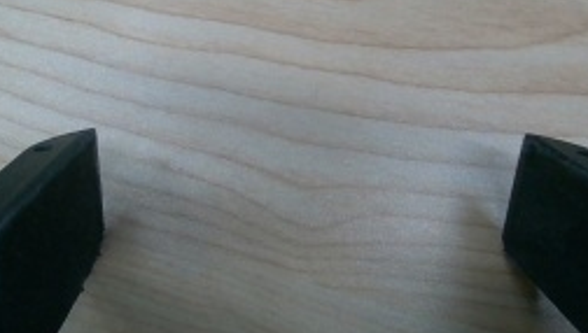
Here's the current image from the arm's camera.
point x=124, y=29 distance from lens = 0.121 metres
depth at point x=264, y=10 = 0.126 metres
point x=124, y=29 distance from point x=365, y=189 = 0.070 metres
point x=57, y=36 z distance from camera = 0.119 metres
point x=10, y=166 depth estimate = 0.073 metres
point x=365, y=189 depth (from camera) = 0.108 metres
